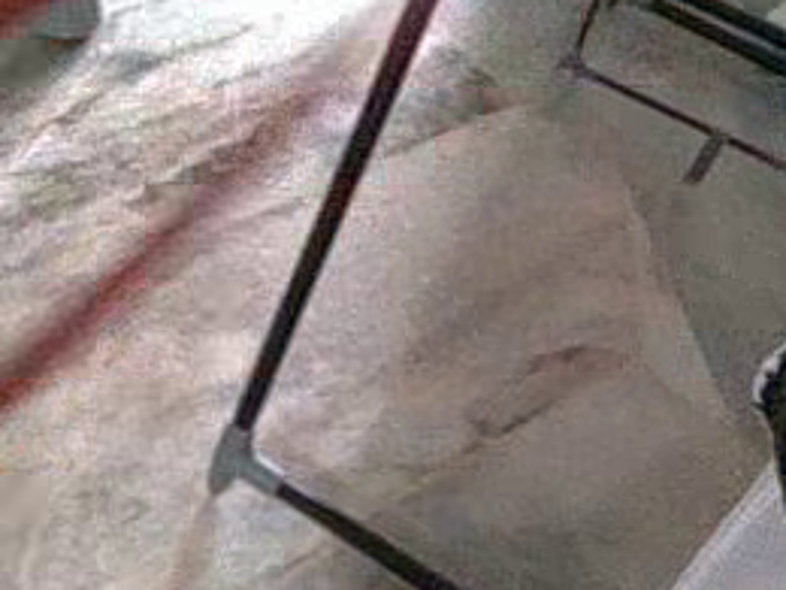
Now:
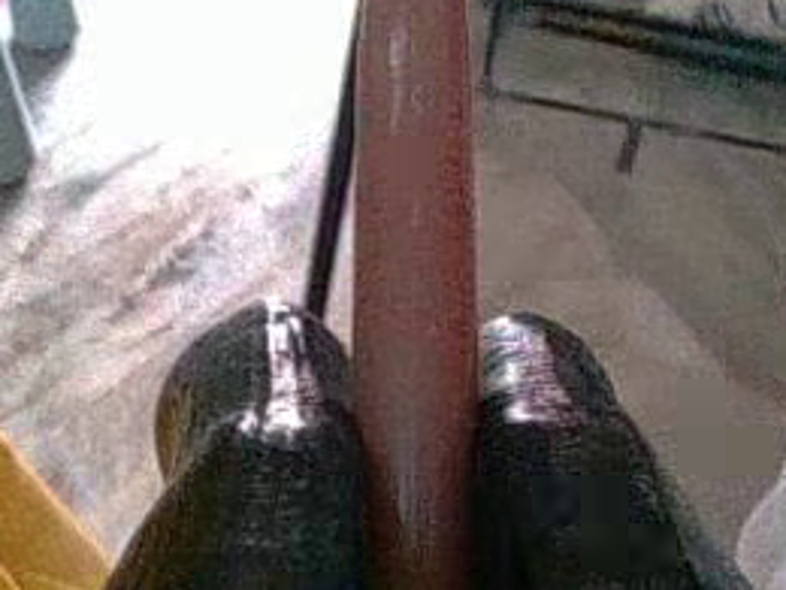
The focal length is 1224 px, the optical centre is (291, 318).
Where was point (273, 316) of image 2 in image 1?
moved
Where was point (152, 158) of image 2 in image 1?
[220, 49]
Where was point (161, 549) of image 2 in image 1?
on the gripper
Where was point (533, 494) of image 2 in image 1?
on the gripper
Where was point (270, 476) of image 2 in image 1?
on the gripper
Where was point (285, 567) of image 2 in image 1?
on the gripper
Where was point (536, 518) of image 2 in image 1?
on the gripper
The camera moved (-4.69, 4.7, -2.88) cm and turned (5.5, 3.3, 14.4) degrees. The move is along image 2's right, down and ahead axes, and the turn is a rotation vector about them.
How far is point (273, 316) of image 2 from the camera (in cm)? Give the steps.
Same point in image 1: it moved, so can't triangulate
Depth ~ 8.9 cm
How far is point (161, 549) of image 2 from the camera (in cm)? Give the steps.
Same point in image 1: it moves with the camera, so can't triangulate
Depth ~ 6.7 cm
